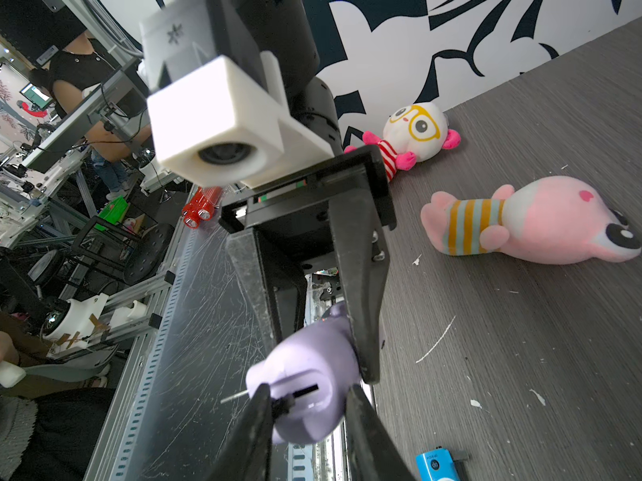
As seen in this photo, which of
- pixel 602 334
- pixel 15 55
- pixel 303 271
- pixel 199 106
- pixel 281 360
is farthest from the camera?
pixel 15 55

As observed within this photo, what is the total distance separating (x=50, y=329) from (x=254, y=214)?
0.927m

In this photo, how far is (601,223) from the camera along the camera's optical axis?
0.279 meters

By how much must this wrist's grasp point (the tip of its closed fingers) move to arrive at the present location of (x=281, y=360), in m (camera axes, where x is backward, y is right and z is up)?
(-0.005, -0.013, 0.010)

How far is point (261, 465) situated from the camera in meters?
0.073

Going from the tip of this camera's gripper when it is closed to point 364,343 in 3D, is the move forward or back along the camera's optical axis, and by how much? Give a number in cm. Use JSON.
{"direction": "forward", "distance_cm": 2.0}

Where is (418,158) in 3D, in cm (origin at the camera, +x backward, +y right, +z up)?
(-51.2, 18.2, 14.4)

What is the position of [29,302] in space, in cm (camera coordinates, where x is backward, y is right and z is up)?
(-69.5, -77.3, -15.3)

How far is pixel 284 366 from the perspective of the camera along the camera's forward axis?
98 mm

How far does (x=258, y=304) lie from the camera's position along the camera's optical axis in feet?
0.449

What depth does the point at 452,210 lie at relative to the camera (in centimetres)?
37.2

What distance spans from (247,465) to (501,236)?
35.1 cm

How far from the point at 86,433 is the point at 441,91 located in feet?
3.914

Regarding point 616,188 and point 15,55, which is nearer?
point 616,188

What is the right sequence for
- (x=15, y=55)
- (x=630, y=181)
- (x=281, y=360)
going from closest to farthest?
(x=281, y=360)
(x=630, y=181)
(x=15, y=55)

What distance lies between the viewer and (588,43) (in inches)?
19.96

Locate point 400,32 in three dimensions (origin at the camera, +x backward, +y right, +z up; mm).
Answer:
(-546, 159, 389)

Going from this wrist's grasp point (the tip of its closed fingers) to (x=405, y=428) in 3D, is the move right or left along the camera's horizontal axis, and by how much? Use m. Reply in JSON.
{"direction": "right", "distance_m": 0.102}

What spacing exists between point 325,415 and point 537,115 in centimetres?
59.3

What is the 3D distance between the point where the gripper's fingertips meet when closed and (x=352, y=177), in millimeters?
93

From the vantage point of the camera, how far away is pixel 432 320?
377 millimetres

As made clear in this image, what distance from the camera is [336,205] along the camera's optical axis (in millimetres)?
133

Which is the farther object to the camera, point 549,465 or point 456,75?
point 456,75

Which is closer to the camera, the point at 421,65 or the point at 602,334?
the point at 602,334

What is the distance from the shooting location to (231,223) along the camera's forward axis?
0.166 metres

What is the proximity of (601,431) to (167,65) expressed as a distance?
0.414 meters

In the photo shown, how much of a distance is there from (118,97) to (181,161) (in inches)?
32.51
